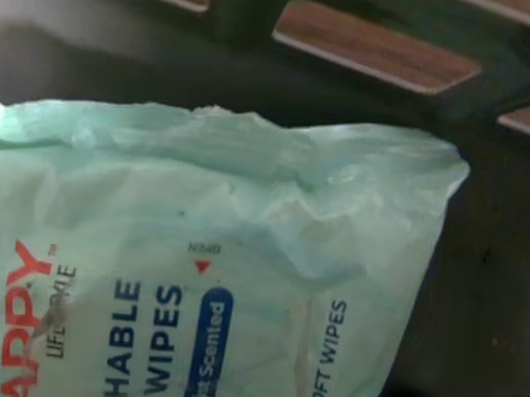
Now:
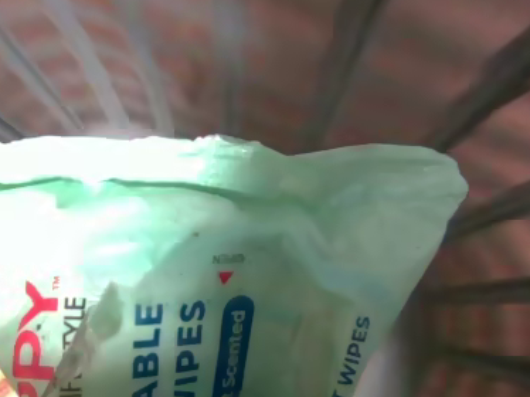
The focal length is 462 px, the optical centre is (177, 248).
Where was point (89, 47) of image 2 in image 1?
out of view
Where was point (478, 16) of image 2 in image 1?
out of view
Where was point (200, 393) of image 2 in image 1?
moved
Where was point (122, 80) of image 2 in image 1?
out of view
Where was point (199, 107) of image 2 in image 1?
out of view
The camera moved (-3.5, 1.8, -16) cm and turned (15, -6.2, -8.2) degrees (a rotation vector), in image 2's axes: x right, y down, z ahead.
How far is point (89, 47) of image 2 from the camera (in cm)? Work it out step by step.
In image 1: out of view, so can't triangulate
Depth ≈ 19.1 cm
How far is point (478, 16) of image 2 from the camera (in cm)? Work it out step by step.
In image 1: out of view, so can't triangulate
Depth ≈ 9.3 cm
